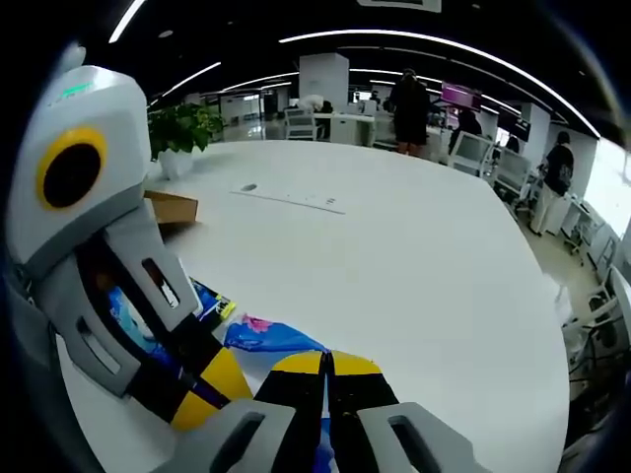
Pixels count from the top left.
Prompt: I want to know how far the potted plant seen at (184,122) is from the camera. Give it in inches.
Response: About 18.9 in.

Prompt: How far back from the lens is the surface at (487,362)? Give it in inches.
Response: About 6.1 in.

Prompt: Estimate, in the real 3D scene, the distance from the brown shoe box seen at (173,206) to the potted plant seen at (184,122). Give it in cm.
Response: About 46.5 cm.

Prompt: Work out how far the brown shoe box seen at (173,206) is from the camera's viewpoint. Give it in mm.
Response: About 280 mm.

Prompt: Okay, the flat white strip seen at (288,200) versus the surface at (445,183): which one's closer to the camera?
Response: The flat white strip seen at (288,200).

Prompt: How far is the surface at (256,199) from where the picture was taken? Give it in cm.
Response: About 42.3 cm.

